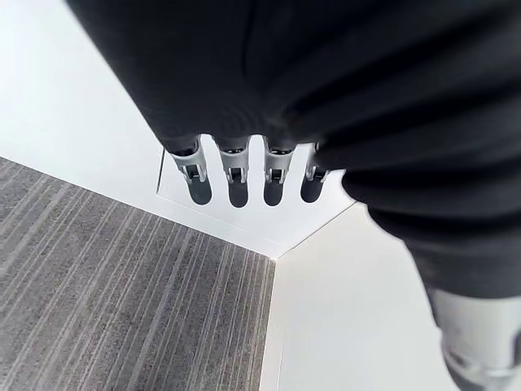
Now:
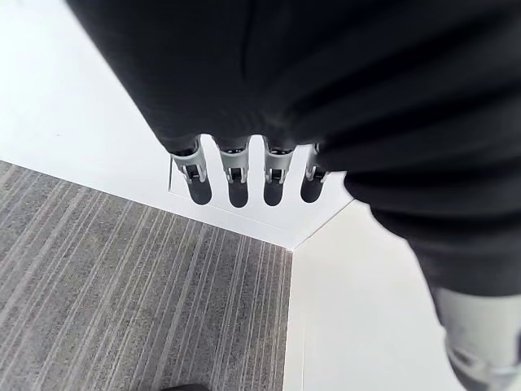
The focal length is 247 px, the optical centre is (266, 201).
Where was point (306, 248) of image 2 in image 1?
[289, 258]
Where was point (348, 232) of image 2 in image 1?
[331, 245]
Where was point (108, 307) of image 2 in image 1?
[85, 309]
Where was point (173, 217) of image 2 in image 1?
[159, 219]
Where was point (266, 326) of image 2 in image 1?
[245, 334]
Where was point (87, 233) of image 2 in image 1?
[67, 231]
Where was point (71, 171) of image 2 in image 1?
[55, 166]
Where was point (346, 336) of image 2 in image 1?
[324, 346]
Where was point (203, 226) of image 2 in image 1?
[189, 230]
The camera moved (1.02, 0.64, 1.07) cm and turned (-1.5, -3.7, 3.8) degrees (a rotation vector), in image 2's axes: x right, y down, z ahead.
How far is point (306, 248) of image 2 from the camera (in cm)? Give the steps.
Match in image 1: (289, 258)
Lens distortion: small
Corrected for the turn = (289, 258) rotated by (1.5, 3.7, -3.8) degrees = (309, 250)
Shift in x = 309 - 306 = 3 px, too small to triangulate
Depth by eye ≈ 67.4 cm
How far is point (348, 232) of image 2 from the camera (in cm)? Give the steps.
Match in image 1: (331, 245)
Lens distortion: small
Corrected for the turn = (331, 245) rotated by (1.5, 3.7, -3.8) degrees = (351, 234)
Shift in x = 351 - 348 = 3 px, too small to triangulate
Depth by eye ≈ 52.8 cm
